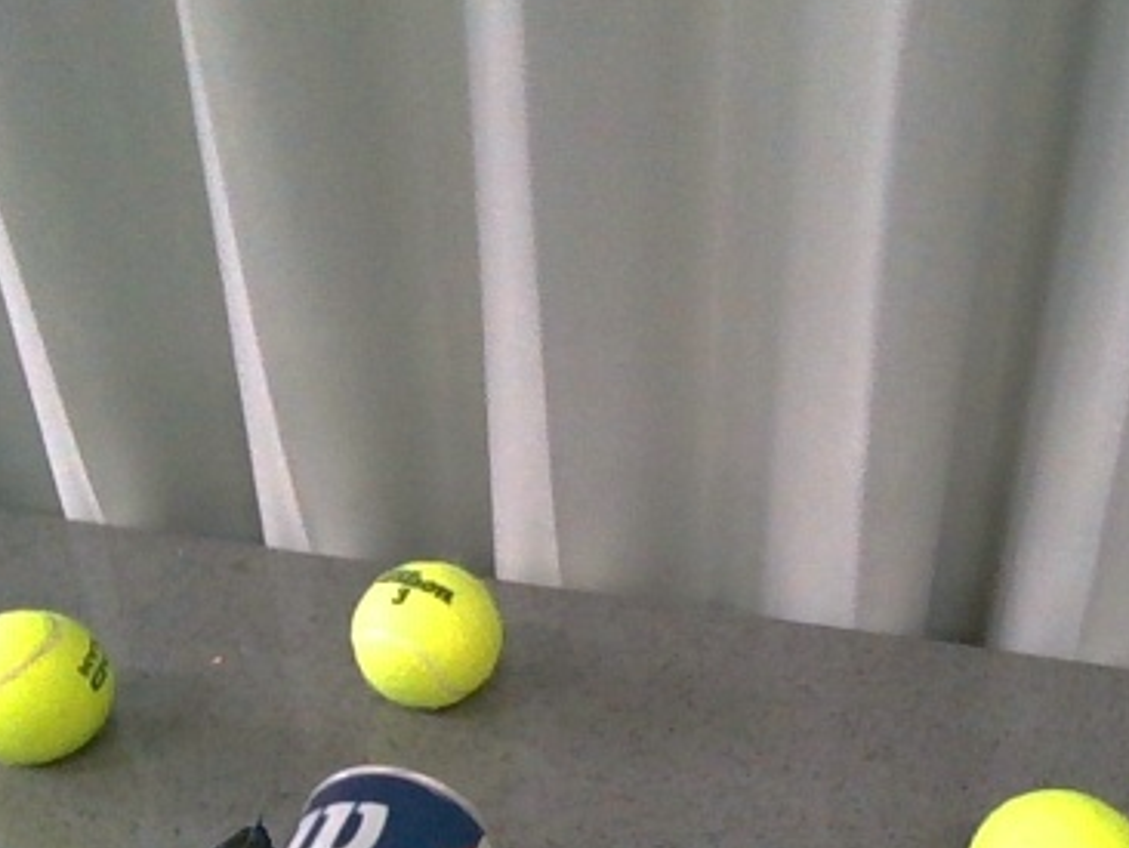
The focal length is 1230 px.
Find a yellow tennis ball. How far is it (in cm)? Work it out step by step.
Position in the image: (430, 624)
Edges: (353, 635), (501, 635)
Apparent span = 501 - 353 = 148 px
Physical span ≈ 6.8 cm
Distance = focal length · physical span / apparent span = 1230 · 6.8 / 148 = 56.5 cm
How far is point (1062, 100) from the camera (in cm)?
53.6
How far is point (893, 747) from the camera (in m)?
0.582
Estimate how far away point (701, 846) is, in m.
0.518
